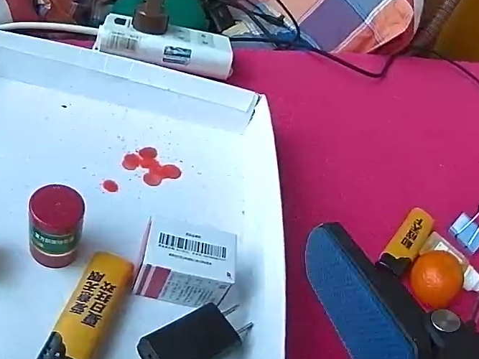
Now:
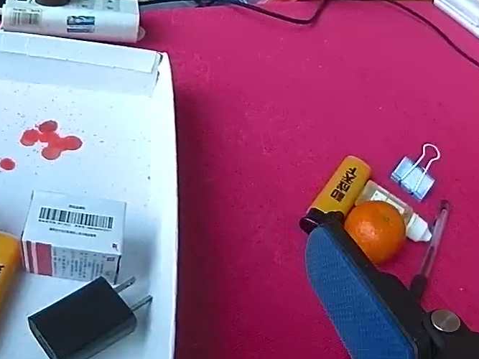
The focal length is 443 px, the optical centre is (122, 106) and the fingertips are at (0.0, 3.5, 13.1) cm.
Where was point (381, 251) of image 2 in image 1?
[441, 297]
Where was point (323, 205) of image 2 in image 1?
[394, 251]
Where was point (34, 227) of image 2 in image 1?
[155, 251]
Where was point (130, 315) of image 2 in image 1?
[236, 340]
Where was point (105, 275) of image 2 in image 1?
[213, 301]
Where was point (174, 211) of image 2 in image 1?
[281, 246]
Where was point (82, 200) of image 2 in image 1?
[198, 229]
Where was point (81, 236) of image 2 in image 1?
[198, 263]
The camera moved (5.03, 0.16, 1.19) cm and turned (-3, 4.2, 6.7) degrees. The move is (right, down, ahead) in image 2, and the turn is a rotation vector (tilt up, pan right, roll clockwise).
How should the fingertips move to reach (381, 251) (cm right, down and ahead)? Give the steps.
Same point in image 1: (441, 297)
Lens distortion: too large to triangulate
Depth ≈ 21.6 cm
Right of the camera ≈ 15.1 cm
Down from the camera ≈ 8.5 cm
Offset = (right, down, depth) - fingertips = (15.1, 8.5, 21.6) - (0.0, 3.5, 13.1) = (15.1, 5.0, 8.5) cm
Is that point where the fingertips would close? no
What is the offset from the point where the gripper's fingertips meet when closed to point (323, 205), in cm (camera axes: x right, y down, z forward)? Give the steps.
Same point in image 1: (394, 251)
Lens distortion: too large to triangulate
Depth ≈ 25.5 cm
Right of the camera ≈ 12.8 cm
Down from the camera ≈ 6.3 cm
Offset = (right, down, depth) - fingertips = (12.8, 6.3, 25.5) - (0.0, 3.5, 13.1) = (12.8, 2.8, 12.4) cm
Is that point where the fingertips would close? no
